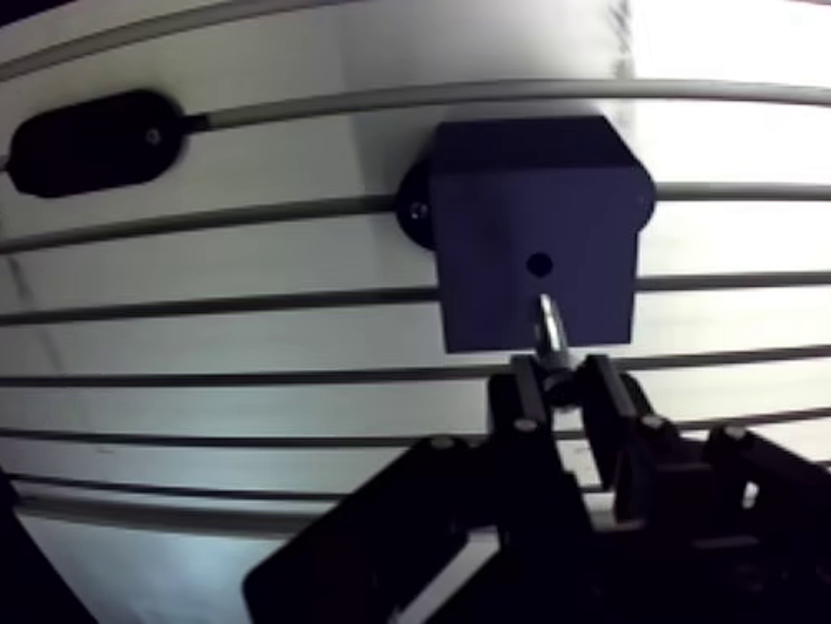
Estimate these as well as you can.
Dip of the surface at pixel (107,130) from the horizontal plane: 15°
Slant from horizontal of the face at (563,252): 1°
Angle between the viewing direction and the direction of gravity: 33°
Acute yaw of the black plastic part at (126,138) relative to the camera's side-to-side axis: 6°
